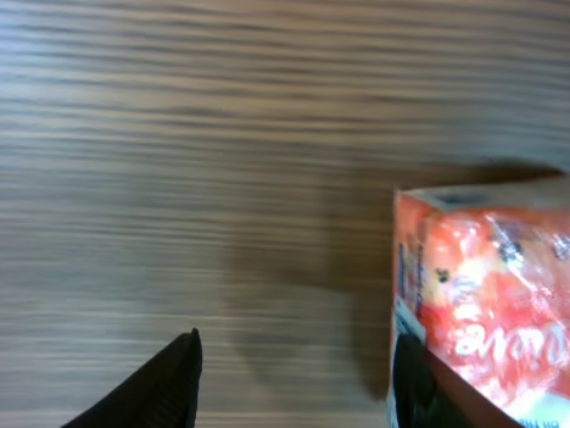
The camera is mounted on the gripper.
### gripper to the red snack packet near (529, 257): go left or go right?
Right, judging by the image.

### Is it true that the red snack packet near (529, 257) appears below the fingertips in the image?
No.

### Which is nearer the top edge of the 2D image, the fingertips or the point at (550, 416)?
The fingertips are nearer the top of the 2D image than the point at (550, 416).

